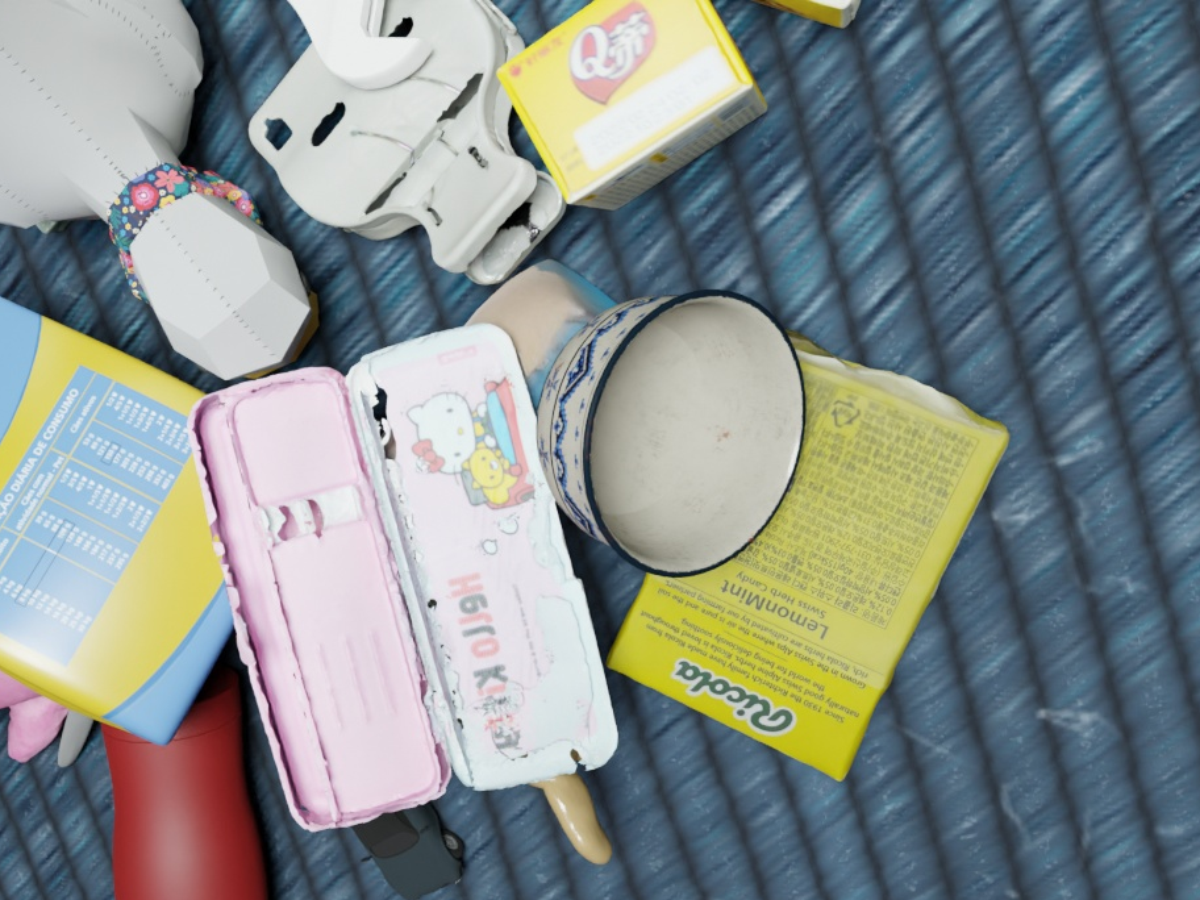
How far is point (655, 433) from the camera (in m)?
0.47
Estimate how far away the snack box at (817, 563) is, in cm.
55.7
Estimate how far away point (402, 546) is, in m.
0.51
